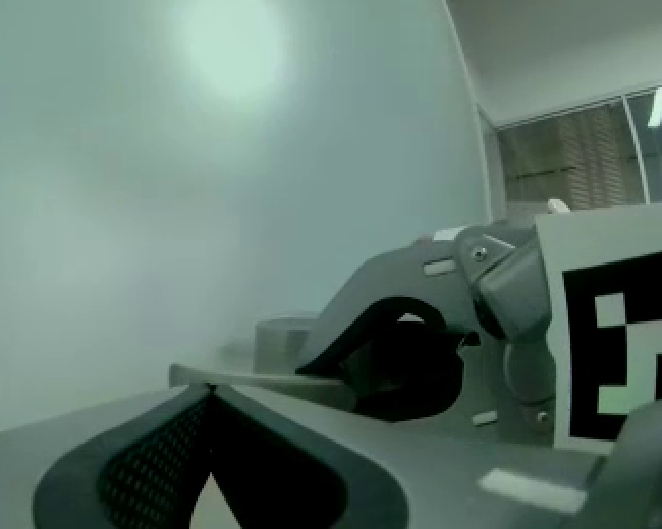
Operator: depth from camera for the pane at x=206, y=137
Answer in mm. No need to be exact.
Robot: Approximately 423mm.
Operator: How much distance separates the camera from pixel x=1, y=137? Answer in mm. No need to be exact.
Robot: Maybe 272mm.
Operator: Is pixel x=316, y=237 less than 900mm from the camera?
Robot: yes
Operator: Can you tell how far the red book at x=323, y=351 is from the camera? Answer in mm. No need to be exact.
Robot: I can't find the red book in this picture.
